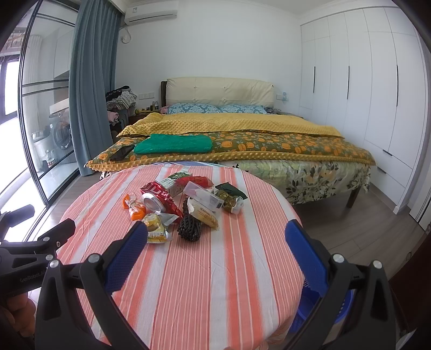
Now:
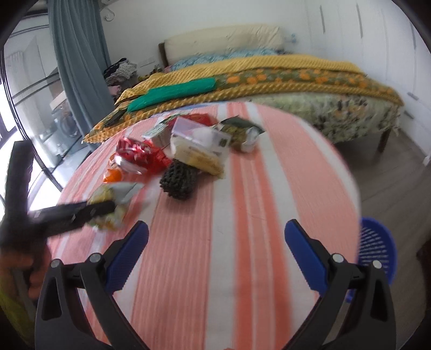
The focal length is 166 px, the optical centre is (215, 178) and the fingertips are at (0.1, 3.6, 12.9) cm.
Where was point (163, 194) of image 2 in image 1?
[175, 234]
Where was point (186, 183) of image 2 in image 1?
[197, 231]
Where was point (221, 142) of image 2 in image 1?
[218, 205]
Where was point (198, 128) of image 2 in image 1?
[199, 189]
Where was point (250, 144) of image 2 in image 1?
[237, 209]
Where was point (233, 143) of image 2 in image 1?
[225, 206]
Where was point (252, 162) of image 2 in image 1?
[237, 221]
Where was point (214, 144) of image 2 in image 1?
[211, 205]
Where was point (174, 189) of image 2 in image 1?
[189, 234]
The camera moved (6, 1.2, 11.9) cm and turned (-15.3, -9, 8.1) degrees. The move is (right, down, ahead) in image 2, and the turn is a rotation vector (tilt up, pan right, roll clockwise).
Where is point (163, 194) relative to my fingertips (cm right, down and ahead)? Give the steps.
In image 1: (175, 234)
Lens distortion: small
With the camera's turn undone = (175, 234) rotated by (15.3, 9, -8.1) degrees = (208, 190)
Disparity in x = 208 − 163 = 45 px
Pixels from centre = 208 − 215 = -7 px
Depth = (focal length × move right − pixels from centre × move ahead) ÷ disparity = (166 × 6 − (-7) × 11.9) ÷ 45 = (996 − (-83.3)) ÷ 45 = 1079.3 ÷ 45 = 24.0 cm
Right of the camera ≈ -7.8 cm
Down from the camera ≈ 2.5 cm
Offset = (right, down, depth) − fingertips = (-7.8, 2.5, 24.0) − (0.1, 3.6, 12.9) = (-7.9, -1.1, 11.1) cm
Would closing now pinch that exact spot? no
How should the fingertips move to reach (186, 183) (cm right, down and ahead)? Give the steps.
In image 1: (197, 231)
Lens distortion: small
With the camera's turn undone = (197, 231) rotated by (15.3, 9, -8.1) degrees = (228, 185)
Disparity in x = 228 − 186 = 42 px
Pixels from centre = 228 − 215 = 13 px
Depth = (focal length × move right − pixels from centre × move ahead) ÷ disparity = (166 × 6 − 13 × 11.9) ÷ 42 = (996 − 154.7) ÷ 42 = 841.3 ÷ 42 = 20.0 cm
Right of the camera = (x − centre x) × depth ÷ focal length = (186 − 215) × 20.0 ÷ 166 = -3.5 cm
Down from the camera = (y − centre y) × depth ÷ focal length = (183 − 178) × 20.0 ÷ 166 = 0.6 cm
Offset = (right, down, depth) − fingertips = (-3.5, 0.6, 20.0) − (0.1, 3.6, 12.9) = (-3.6, -3.0, 7.1) cm
Would closing now pinch that exact spot? no
